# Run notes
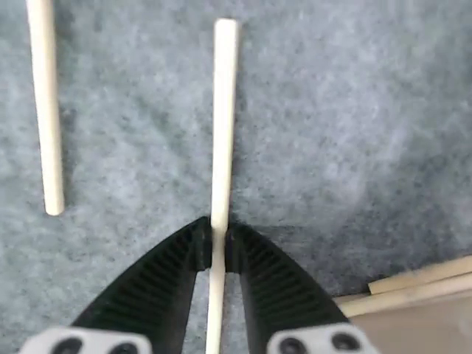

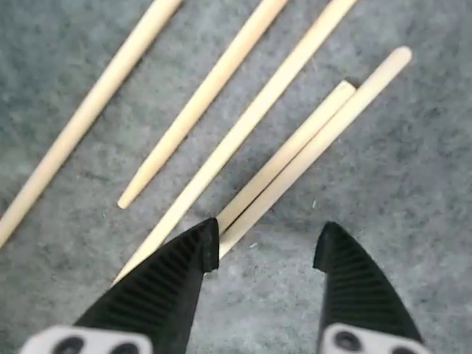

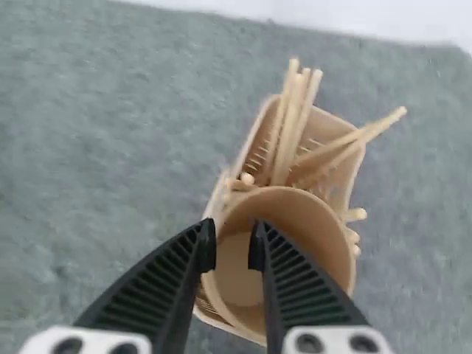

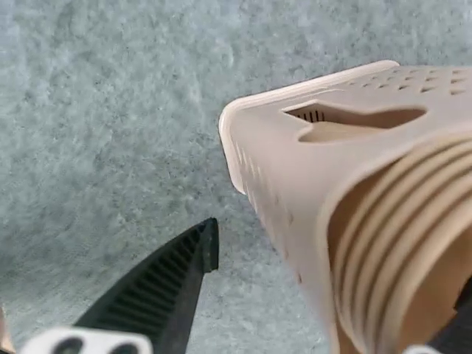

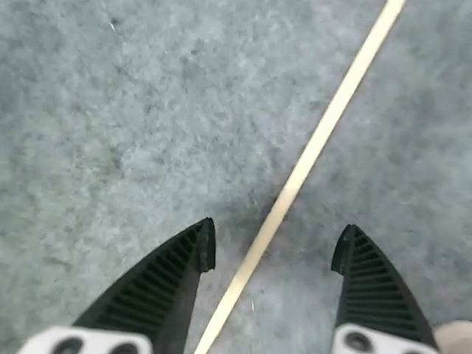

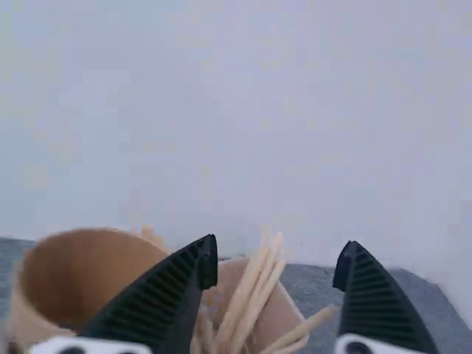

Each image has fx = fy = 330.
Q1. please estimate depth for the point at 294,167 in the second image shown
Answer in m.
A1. About 0.132 m.

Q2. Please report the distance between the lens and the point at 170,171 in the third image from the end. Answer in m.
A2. About 0.236 m.

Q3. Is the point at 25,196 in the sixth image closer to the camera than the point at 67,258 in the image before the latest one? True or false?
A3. False.

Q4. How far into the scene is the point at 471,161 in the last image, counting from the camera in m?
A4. About 0.502 m.

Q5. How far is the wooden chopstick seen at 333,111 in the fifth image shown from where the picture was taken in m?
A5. About 0.143 m.

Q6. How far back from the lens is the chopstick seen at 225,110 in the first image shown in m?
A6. About 0.115 m.

